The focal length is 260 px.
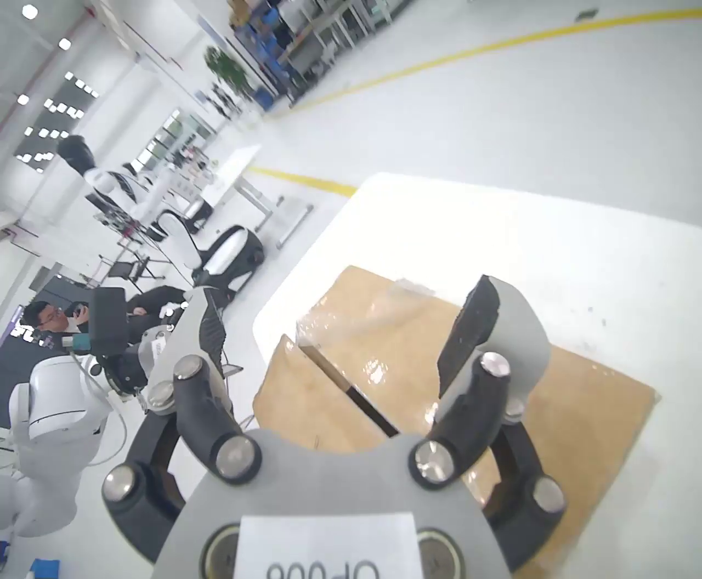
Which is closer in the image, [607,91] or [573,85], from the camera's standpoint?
[607,91]

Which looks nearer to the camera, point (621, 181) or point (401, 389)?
point (401, 389)

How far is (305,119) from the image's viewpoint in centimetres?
375.8

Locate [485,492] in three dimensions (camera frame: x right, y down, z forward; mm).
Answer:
(89, 129, 152)

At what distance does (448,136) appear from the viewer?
5.258 feet

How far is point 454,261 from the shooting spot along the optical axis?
0.45 metres

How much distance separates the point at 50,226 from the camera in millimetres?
5132

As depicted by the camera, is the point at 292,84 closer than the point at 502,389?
No

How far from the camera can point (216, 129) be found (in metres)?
6.25

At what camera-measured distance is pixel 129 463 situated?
67mm

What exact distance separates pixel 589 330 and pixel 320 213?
197.1cm

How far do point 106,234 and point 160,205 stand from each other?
5.53 meters

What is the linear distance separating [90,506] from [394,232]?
333.8 cm

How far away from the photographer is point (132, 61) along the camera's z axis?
524.9 cm

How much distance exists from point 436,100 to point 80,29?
752.6cm

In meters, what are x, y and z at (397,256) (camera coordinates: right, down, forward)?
(0.116, -0.051, 0.540)

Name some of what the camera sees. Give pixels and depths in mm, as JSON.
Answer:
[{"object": "box", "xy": [383, 356], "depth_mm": 252}]

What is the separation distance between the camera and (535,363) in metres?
0.08
